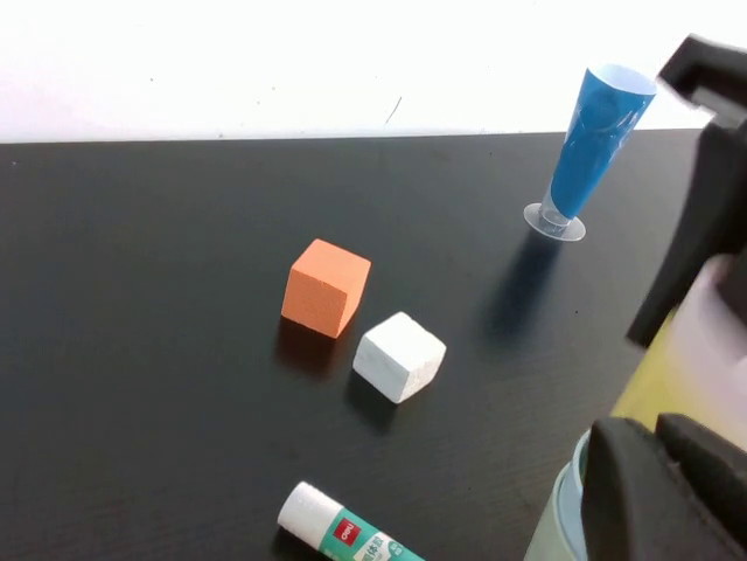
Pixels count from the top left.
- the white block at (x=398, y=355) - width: 2 inches
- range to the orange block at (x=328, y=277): 16 inches
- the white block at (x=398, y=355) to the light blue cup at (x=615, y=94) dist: 10 inches
